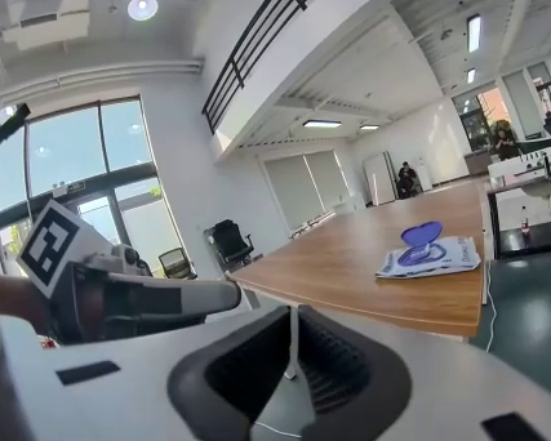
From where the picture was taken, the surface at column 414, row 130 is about 495 cm away.
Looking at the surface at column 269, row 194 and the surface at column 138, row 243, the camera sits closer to the surface at column 138, row 243.
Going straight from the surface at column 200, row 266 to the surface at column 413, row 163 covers 689 cm.
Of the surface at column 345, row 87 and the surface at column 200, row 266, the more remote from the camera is the surface at column 200, row 266.
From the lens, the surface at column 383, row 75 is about 273 cm away.
